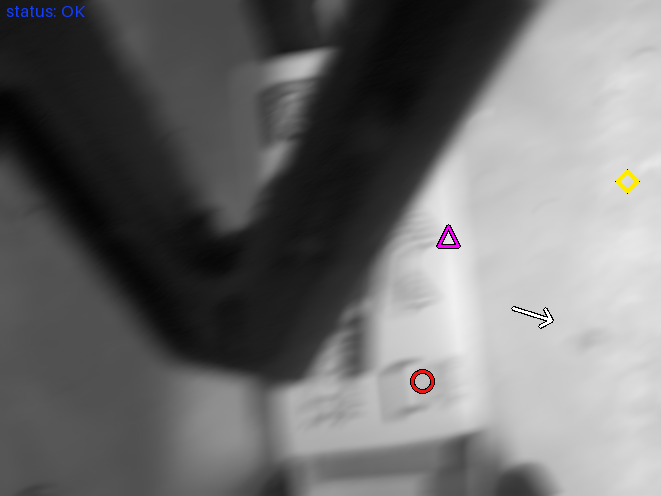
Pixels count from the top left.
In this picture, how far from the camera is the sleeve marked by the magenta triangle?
About 8.4 cm.

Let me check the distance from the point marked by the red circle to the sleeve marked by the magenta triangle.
I'd say 2.0 cm.

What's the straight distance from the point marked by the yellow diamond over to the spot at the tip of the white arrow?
About 2.6 cm, straight-line.

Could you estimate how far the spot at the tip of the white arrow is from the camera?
The camera is 9.9 cm from the spot at the tip of the white arrow.

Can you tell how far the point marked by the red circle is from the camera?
Roughly 8.6 cm from the viewpoint.

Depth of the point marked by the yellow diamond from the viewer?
That's 9.6 cm.

